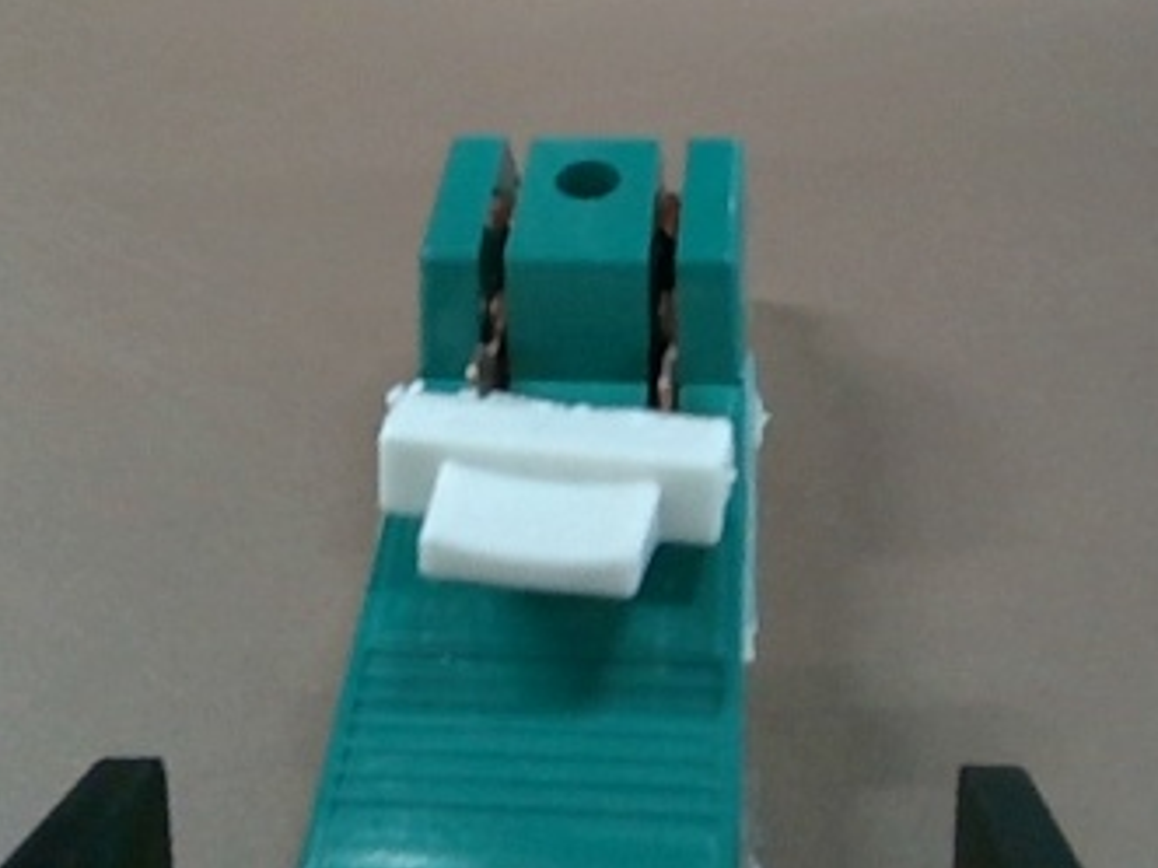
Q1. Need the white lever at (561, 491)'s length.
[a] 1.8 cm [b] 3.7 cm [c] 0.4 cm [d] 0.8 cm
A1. [b]

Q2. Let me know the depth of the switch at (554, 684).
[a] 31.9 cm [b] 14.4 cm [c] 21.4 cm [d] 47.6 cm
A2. [b]

